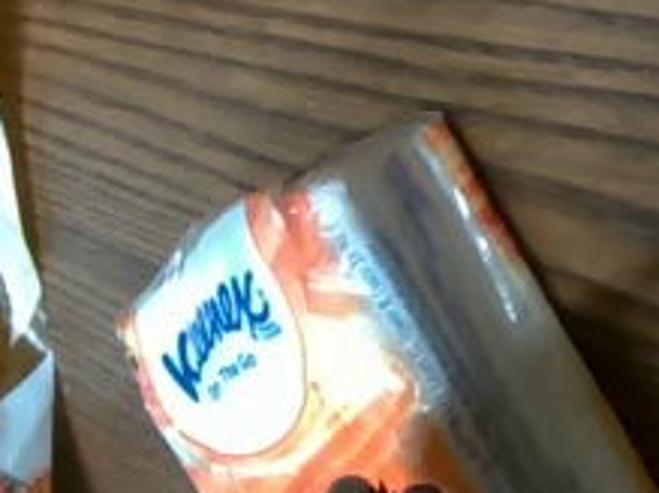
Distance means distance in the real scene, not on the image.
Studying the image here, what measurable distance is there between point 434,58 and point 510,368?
3.6 cm

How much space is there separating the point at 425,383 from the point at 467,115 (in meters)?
0.031

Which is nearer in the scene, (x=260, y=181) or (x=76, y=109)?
(x=260, y=181)

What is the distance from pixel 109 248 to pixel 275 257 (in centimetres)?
8.1

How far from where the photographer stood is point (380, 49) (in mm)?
117

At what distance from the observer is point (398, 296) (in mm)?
103

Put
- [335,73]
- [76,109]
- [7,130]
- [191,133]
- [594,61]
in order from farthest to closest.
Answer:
[7,130]
[76,109]
[191,133]
[335,73]
[594,61]

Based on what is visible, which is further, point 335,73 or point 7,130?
point 7,130

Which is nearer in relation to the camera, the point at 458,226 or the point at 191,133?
the point at 458,226

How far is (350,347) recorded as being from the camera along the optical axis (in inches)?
4.18

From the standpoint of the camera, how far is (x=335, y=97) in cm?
12.6

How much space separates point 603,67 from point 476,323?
0.031m

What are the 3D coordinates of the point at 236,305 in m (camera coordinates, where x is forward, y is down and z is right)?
(0.115, 0.007, -0.011)

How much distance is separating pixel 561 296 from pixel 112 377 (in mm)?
117

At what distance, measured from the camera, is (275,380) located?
4.49 inches

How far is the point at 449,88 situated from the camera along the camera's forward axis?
0.369ft

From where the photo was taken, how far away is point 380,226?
0.343 ft

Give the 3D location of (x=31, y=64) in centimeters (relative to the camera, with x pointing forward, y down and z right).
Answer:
(17.5, -3.3, -5.3)

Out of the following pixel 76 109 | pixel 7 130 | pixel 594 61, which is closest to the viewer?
pixel 594 61

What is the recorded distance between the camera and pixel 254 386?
116mm

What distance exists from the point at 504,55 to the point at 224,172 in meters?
0.057

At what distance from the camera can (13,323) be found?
218mm

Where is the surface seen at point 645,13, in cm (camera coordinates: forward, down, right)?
(9.2, -2.3, 3.1)
